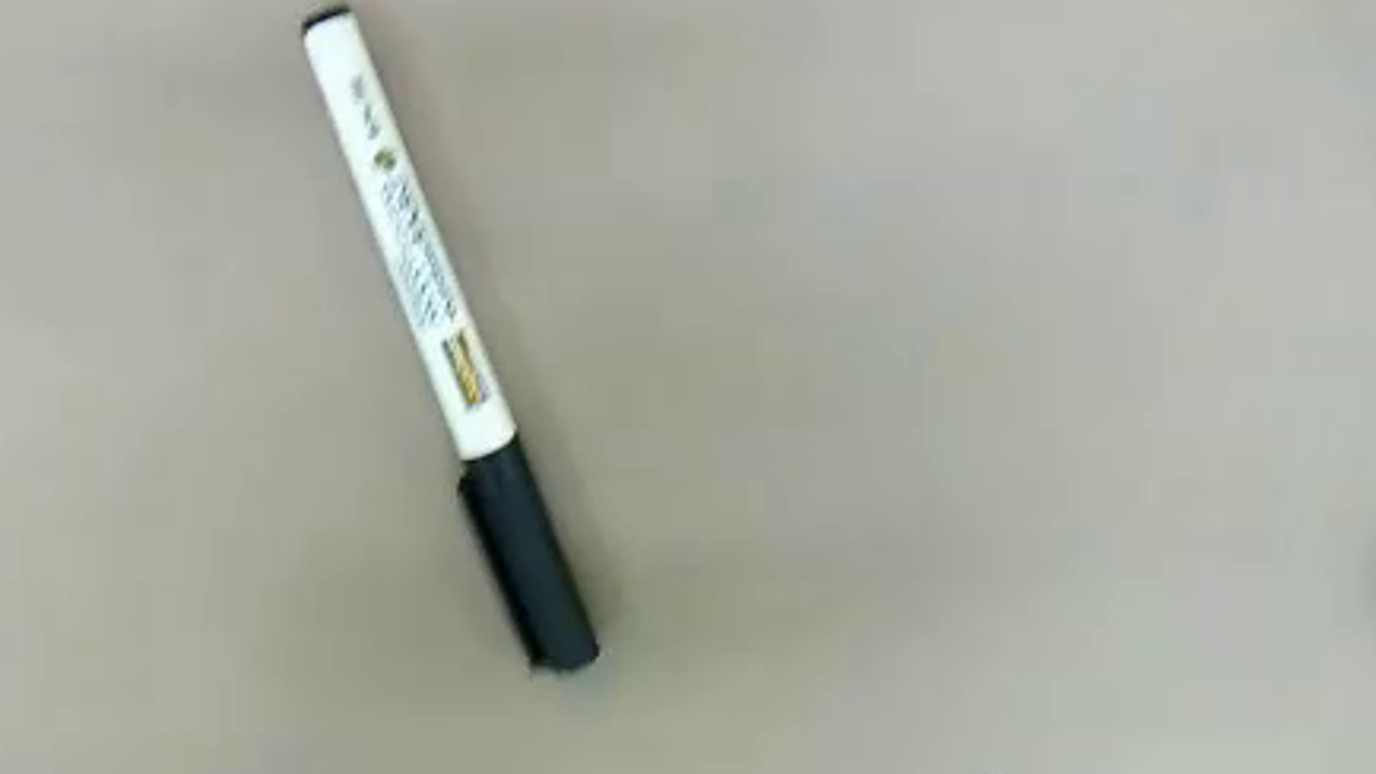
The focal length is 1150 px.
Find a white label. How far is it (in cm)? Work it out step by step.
Location: (382, 169)
Edge pixels: (322, 20), (490, 448)
Size in the image = √((490 − 322)² + (448 − 20)²) = 460 px
True size ≈ 8.9 cm
Distance from the camera = focal length × true size ÷ size in the image = 1150 × 8.9 ÷ 460 = 22.2 cm
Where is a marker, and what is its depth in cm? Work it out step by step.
Location: (496, 486)
Edge pixels: (320, 15), (566, 671)
Size in the image = √((566 − 320)² + (671 − 15)²) = 701 px
True size ≈ 14.0 cm
Distance from the camera = focal length × true size ÷ size in the image = 1150 × 14.0 ÷ 701 = 23.0 cm
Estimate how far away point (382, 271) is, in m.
0.218
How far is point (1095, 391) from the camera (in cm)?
22.6
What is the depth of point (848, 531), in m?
0.237
